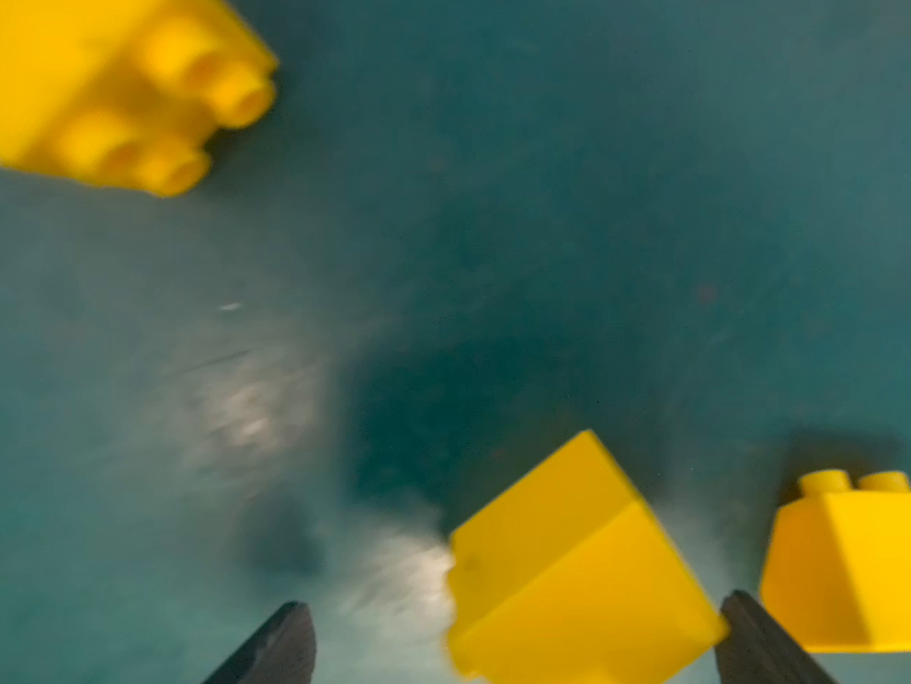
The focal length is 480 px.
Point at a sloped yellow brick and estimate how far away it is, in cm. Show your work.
Pixel: (882, 572)
Opposite edges: (887, 472), (887, 652)
Size in the image = 652 - 472 = 180 px
Real size ≈ 3.6 cm
Depth = focal length * real size / size in the image = 480 * 3.6 / 180 = 9.6 cm
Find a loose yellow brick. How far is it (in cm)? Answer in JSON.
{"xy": [580, 587], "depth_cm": 8.0}
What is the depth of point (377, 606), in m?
0.110
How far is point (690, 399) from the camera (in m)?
0.108
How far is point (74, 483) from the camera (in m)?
0.096
